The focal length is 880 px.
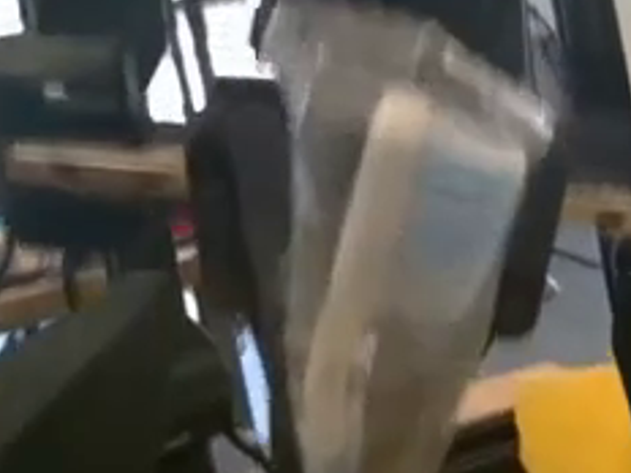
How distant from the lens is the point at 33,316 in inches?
70.29

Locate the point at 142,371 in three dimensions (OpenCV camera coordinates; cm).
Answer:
(-1.7, 1.3, 9.0)

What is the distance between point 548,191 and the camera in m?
0.172

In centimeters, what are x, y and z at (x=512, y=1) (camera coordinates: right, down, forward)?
(4.0, -4.8, 17.6)

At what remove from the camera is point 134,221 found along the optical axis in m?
0.214

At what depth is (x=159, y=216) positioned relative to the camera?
211mm

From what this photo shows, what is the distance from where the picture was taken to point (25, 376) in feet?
0.249

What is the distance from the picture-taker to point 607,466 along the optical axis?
56.8 centimetres

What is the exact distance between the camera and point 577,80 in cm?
62.4

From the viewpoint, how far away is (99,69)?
0.631ft

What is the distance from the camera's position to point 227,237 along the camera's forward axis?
0.612ft

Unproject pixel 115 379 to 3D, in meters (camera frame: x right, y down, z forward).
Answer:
(-0.018, 0.013, 0.083)
